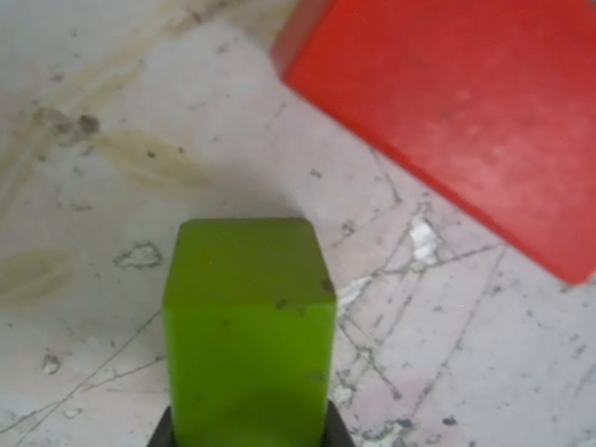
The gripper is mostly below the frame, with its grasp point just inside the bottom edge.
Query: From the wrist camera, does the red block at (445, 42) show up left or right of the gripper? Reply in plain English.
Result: To line up with the red block at (445, 42), the gripper must shift right.
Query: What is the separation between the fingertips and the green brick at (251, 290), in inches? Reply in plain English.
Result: The distance from the fingertips to the green brick at (251, 290) is 1.7 in.
